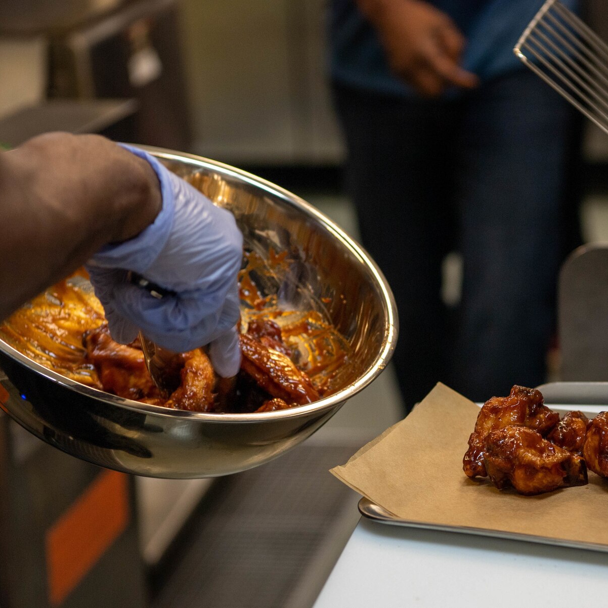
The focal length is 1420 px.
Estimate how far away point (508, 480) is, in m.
1.076
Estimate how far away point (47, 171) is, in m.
0.922
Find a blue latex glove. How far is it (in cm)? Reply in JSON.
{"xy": [179, 269], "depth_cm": 103.0}
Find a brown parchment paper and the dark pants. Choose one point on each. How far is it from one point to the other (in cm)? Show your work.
Brown parchment paper: pixel (589, 510), depth ≈ 105.0 cm
Dark pants: pixel (471, 212), depth ≈ 194.7 cm
Offset in the image plane ≈ 27.8 cm
Depth offset = 194.7 − 105.0 = 89.7 cm
Distance = √(offset in the image plane² + depth offset²) = √(27.8² + 89.7²) = 93.9 cm
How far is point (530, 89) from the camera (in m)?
1.898
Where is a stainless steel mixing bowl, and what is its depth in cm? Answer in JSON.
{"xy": [194, 432], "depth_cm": 98.5}
